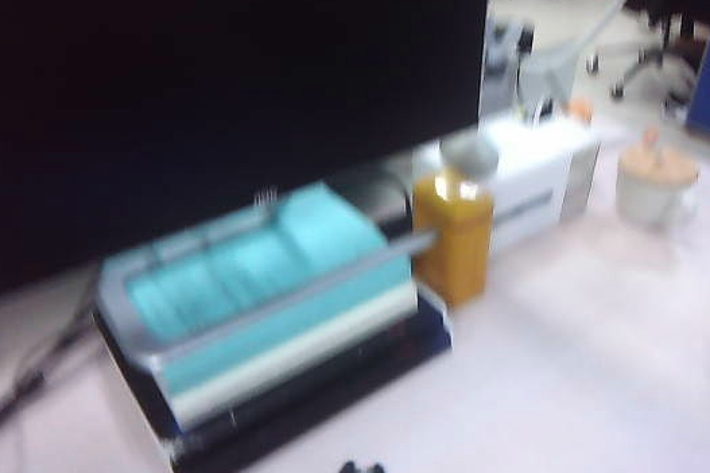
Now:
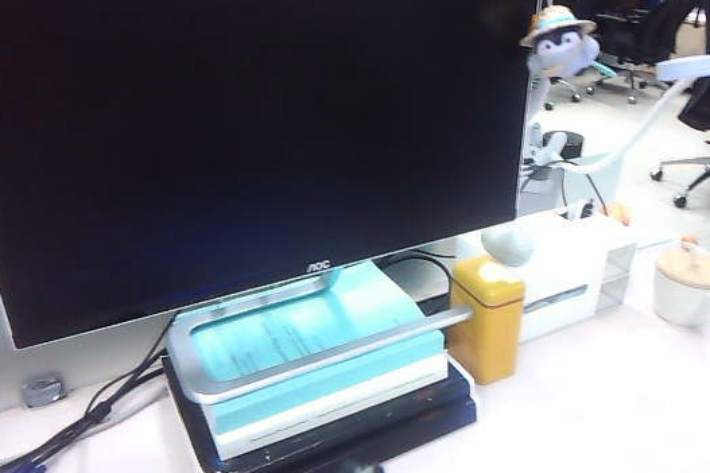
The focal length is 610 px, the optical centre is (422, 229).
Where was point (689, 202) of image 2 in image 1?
[625, 94]
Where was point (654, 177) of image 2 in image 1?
[590, 68]
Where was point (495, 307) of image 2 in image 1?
[462, 225]
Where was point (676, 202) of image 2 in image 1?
[614, 94]
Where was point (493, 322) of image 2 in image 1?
[461, 241]
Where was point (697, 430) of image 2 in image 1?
[673, 333]
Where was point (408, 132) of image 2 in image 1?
[357, 34]
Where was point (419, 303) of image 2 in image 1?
[380, 227]
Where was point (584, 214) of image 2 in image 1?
[542, 116]
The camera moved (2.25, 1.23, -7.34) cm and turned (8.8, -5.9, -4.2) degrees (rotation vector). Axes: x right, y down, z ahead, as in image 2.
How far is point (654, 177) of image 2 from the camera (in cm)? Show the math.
Match in image 1: (590, 68)
Lens distortion: small
Corrected for the turn = (590, 68) rotated by (-8.8, 5.9, 4.2) degrees = (662, 176)
Disparity in x = 662 - 654 = 8 px, too small to triangulate
Depth ≈ 354.6 cm
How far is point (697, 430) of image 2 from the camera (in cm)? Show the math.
Match in image 1: (673, 333)
Lens distortion: small
Corrected for the turn = (673, 333) rotated by (-8.8, 5.9, 4.2) degrees = (750, 464)
Disparity in x = 750 - 697 = 53 px
Pixels from centre = 750 - 422 = 328 px
Depth = (focal length · move right - pixels from centre · move ahead) / disparity = (610 · 2.25 - 328 · (-7.34)) / 53 = (1372.5 - (-2407.52)) / 53 = 3780.02 / 53 = 71.3 cm
